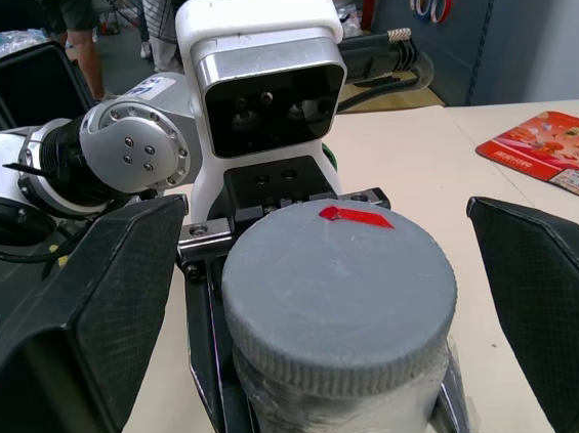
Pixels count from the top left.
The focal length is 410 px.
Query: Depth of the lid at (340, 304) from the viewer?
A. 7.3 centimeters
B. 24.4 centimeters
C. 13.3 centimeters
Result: A.
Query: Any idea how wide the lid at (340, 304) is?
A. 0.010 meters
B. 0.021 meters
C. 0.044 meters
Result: C.
